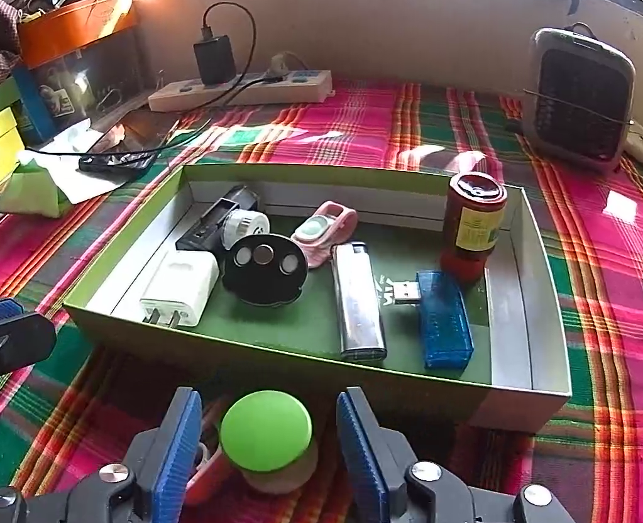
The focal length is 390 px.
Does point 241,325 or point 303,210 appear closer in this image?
point 241,325

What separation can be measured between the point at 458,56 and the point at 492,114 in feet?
0.391

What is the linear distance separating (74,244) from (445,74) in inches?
20.35

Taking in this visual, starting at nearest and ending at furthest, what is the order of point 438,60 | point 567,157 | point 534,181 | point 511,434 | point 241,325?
1. point 511,434
2. point 241,325
3. point 534,181
4. point 567,157
5. point 438,60

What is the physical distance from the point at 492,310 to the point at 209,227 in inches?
6.84

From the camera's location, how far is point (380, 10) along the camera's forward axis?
466 mm

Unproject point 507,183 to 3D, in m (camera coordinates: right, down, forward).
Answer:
(0.161, -0.069, 0.302)

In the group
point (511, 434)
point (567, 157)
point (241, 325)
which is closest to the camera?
point (511, 434)

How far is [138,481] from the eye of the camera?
6.5 centimetres

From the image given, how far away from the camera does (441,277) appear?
0.650 ft

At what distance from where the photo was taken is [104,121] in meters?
0.534

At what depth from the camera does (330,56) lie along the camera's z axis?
1.753ft

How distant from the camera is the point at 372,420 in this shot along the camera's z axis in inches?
3.72

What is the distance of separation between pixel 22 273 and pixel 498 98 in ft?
1.958

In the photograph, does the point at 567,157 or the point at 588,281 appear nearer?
the point at 588,281

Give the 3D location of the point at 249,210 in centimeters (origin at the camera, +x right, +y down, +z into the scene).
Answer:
(-4.7, -3.4, 25.1)

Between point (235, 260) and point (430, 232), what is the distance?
127 millimetres

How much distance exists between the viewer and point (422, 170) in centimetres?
31.7

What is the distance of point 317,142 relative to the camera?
34.9 centimetres

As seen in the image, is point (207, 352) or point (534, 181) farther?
point (534, 181)

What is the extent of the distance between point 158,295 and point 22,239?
0.747 feet

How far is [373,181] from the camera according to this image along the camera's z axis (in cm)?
25.0

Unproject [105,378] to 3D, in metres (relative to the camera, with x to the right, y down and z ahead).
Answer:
(-0.114, 0.061, 0.176)
